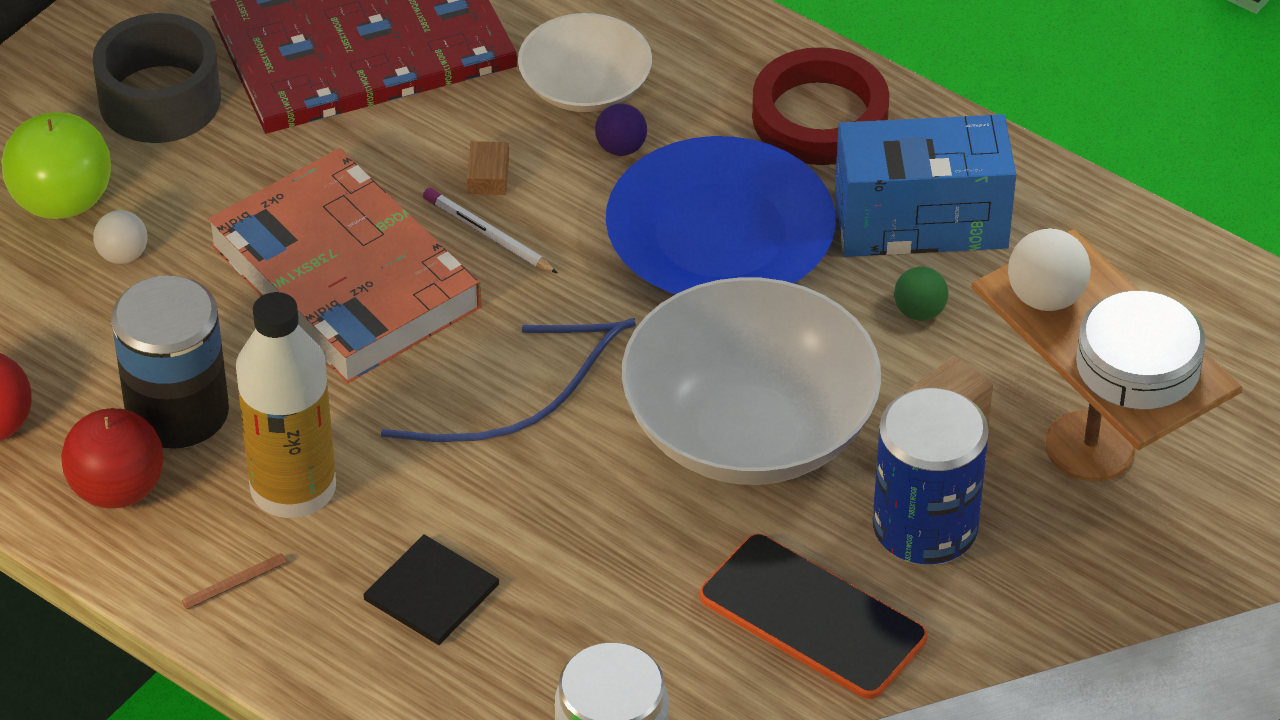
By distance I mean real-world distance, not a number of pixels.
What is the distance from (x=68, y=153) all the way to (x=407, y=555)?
42.7 cm

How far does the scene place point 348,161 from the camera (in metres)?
2.886

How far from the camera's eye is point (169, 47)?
2.980 m

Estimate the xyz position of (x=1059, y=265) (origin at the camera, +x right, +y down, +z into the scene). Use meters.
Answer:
(0.286, -0.065, 2.616)

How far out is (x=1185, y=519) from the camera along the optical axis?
8.829ft

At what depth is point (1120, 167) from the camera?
4181mm

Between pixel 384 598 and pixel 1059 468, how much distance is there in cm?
48.8

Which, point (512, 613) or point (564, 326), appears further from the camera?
point (564, 326)

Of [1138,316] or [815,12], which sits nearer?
[1138,316]

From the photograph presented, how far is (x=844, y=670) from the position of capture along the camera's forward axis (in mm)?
2591

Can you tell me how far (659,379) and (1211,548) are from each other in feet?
1.342

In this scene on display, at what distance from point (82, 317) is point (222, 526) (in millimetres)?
231

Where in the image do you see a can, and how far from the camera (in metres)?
(171,359), 2.657 metres

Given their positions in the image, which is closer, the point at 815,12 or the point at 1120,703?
the point at 1120,703

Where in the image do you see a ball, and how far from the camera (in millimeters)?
(120, 237), 2825 millimeters

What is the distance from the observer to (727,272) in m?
2.844

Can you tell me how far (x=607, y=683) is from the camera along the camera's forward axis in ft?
7.932

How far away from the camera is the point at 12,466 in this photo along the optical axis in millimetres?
2722

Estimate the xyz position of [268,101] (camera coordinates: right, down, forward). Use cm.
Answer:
(-28.6, -19.9, 294.7)
